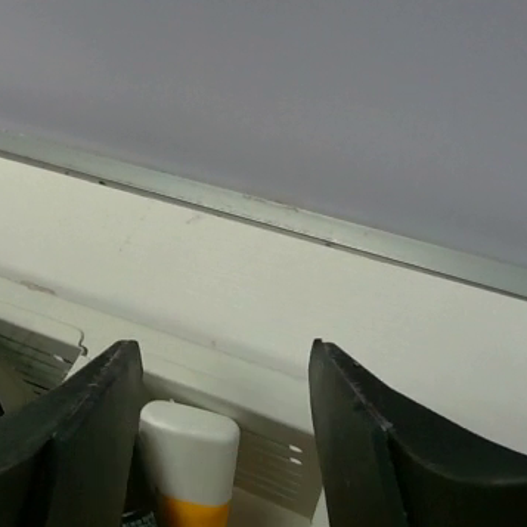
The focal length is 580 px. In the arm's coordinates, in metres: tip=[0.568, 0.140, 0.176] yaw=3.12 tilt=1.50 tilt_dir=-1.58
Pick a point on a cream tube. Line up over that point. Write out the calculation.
Cream tube: at (189, 443)
Going straight down, the gripper lands at: (240, 432)
Error right in the image ≈ -0.017 m
Error up in the image ≈ -0.004 m
Image right, in the arm's axes = (cos(yaw), sin(yaw)) = (cos(3.12), sin(3.12)) = (-1.000, 0.022)
Image up, in the arm's axes = (-sin(yaw), cos(yaw)) = (-0.022, -1.000)
Move = error right × image right + error up × image up = -0.017 × (-1.000, 0.022) + (-0.004) × (-0.022, -1.000) = (0.017, 0.004) m
Target = tip + move = (0.568, 0.140) + (0.017, 0.004) = (0.585, 0.144) m
Distance to move = √(0.017² + 0.004²) = 0.017 m
Lined up to begin with (within 0.02 m)? 0.017 < 0.02, so yes
